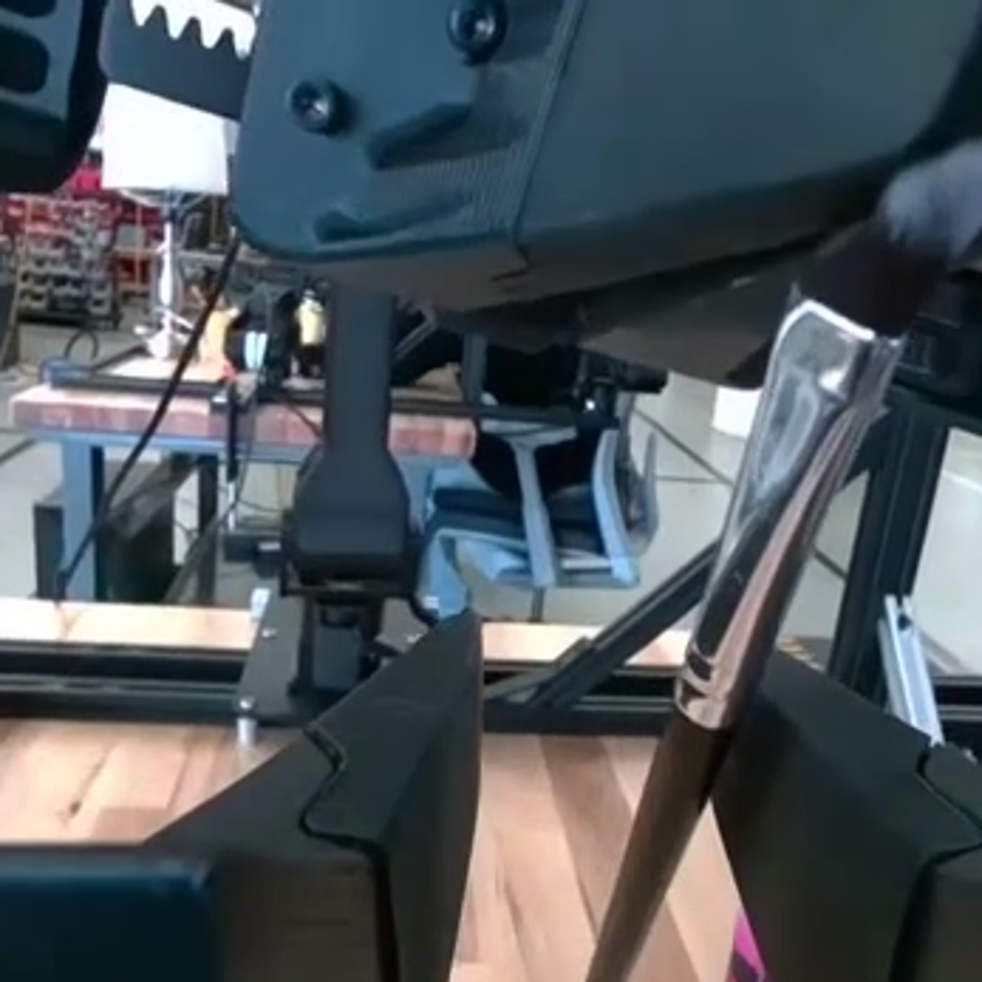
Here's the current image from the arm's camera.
left/right shift for the dark-handled brush @ <748, 539> (mm; use signs: + is right) = 9
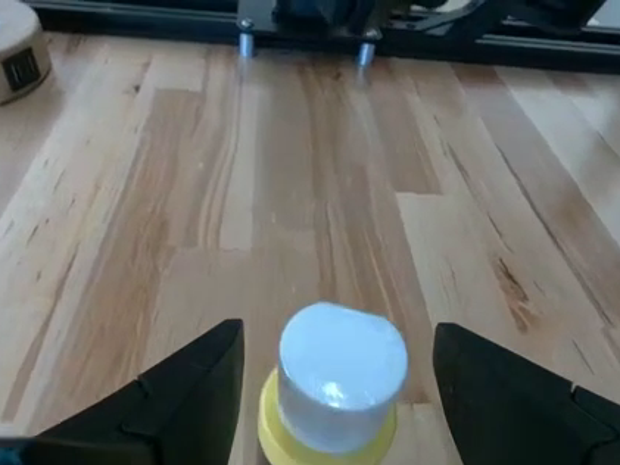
left/right shift for the small yellow white-capped paint bottle @ <324, 405> (mm; positive means right) = -5
